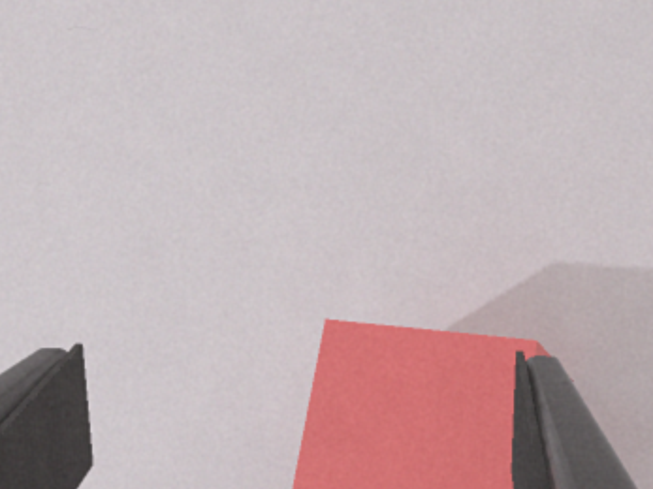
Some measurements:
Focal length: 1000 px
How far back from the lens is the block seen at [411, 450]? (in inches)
About 8.4 in from the camera.
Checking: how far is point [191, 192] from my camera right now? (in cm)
31.6 cm, roughly.
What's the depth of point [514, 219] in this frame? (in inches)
The camera is 10.7 in from point [514, 219].
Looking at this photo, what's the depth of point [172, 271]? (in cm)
I'd say 30.9 cm.
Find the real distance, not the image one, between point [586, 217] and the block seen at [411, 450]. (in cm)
~8.9 cm
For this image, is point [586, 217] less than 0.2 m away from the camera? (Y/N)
N.
